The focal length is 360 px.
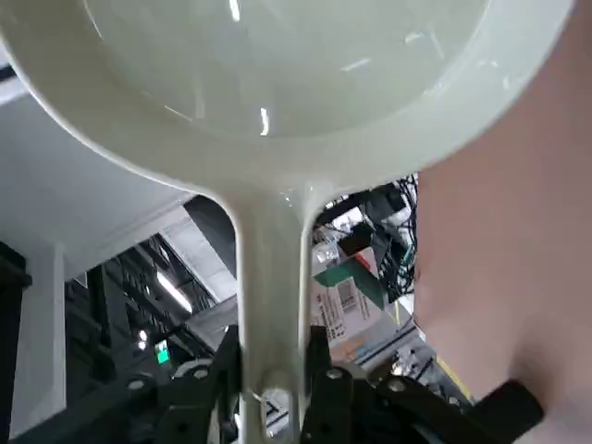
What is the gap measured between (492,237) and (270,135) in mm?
545

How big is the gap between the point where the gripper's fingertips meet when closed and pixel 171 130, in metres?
0.111

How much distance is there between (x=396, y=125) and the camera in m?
0.167

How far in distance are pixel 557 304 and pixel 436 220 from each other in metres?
0.261

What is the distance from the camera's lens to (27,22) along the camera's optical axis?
140mm

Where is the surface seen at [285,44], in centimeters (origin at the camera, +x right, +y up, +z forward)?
(-0.6, 8.8, 17.3)

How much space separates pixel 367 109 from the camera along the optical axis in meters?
0.175

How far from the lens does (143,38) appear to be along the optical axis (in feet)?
0.560

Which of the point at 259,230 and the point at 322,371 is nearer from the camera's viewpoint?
the point at 322,371

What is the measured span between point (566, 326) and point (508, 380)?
342mm

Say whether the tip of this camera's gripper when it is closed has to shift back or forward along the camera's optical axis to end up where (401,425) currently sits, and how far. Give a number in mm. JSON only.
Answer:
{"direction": "back", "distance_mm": 62}

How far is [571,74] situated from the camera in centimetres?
35.6

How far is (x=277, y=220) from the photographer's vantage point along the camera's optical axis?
14.8 cm

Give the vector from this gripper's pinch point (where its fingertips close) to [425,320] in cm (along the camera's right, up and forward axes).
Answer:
(40.3, -23.9, 95.3)

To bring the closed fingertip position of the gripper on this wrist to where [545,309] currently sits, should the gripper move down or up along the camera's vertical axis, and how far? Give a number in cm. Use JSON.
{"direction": "down", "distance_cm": 8.2}

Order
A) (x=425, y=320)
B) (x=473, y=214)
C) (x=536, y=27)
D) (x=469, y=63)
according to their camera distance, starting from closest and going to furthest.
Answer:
(x=536, y=27), (x=469, y=63), (x=473, y=214), (x=425, y=320)

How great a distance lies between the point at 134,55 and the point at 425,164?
145 mm

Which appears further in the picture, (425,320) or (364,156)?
(425,320)

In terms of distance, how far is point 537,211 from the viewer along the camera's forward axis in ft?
1.587

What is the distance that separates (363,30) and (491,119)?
76 mm

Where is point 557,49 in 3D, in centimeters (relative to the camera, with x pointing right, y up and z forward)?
(25.9, 17.7, 35.5)

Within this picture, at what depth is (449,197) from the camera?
2.158 feet

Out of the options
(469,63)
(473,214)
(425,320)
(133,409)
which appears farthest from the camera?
(425,320)

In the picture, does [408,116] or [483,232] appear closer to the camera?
[408,116]

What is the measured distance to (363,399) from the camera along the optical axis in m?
0.104

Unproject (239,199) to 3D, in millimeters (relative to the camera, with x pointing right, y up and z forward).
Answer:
(-24, 11, 145)

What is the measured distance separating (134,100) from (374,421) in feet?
0.551
